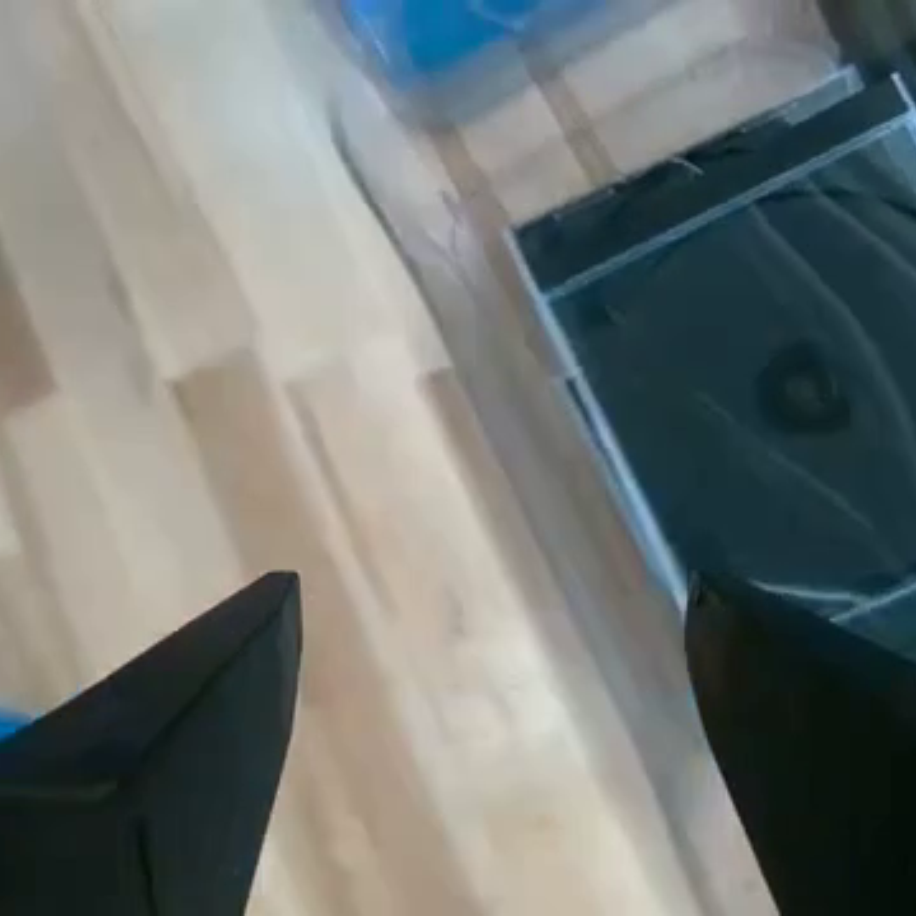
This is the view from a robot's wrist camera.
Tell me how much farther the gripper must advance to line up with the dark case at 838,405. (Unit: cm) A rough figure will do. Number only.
15
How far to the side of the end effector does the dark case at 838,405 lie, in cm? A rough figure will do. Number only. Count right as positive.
12
